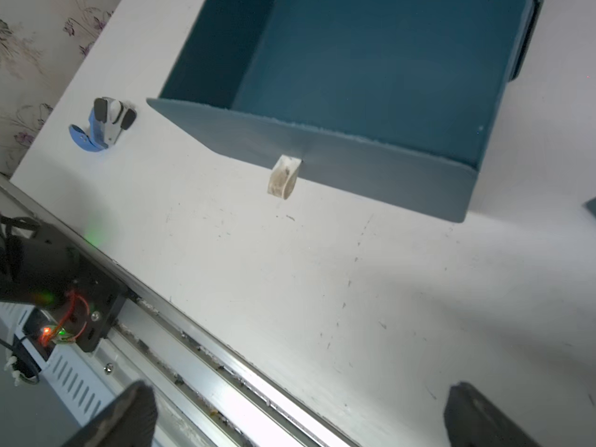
Along where the gripper points, the separation between its tips and the teal drawer @ (367, 36) is 7.1 inches.
The metal rail @ (230, 379) lies roughly 7.5 inches from the fingertips.
The teal drawer @ (367, 36) is positioned to the gripper's right.
